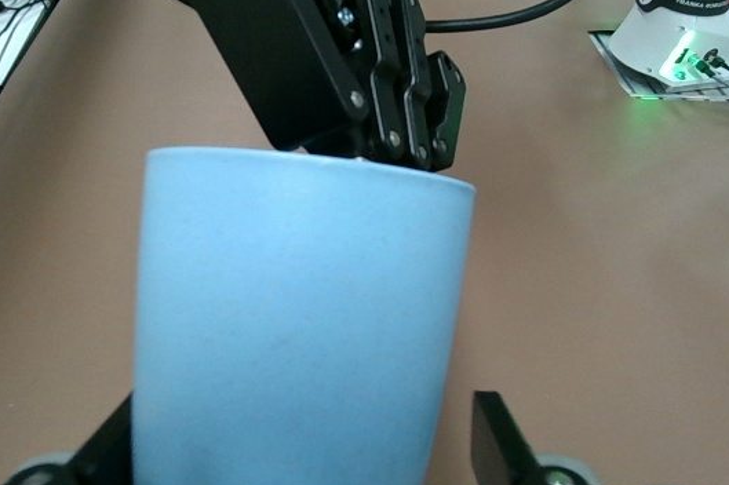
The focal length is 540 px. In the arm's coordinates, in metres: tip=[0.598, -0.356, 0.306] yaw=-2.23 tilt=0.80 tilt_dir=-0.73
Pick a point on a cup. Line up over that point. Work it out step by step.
Cup: pixel (301, 331)
Spot straight below the gripper: (319, 400)
Offset right in the picture ~ -0.003 m
Offset up in the picture ~ -0.009 m (measured parallel to the ground, though from here the point appears above the landing spot)
Picture right, in the arm's axes = (cos(yaw), sin(yaw)) = (cos(-2.23), sin(-2.23)) = (-0.612, -0.790)
Picture up, in the arm's axes = (-sin(yaw), cos(yaw)) = (0.790, -0.612)
Move = offset right * picture right + offset up * picture up = -0.003 * (-0.612, -0.790) + (-0.009) * (0.790, -0.612) = (-0.005, 0.008) m
New position = tip + move = (0.598, -0.356) + (-0.005, 0.008) = (0.593, -0.348) m
Length of the move = sqrt((-0.005)**2 + 0.008**2) = 0.009 m
Lined up to begin with (within 0.02 m)? 0.009 < 0.02, so yes
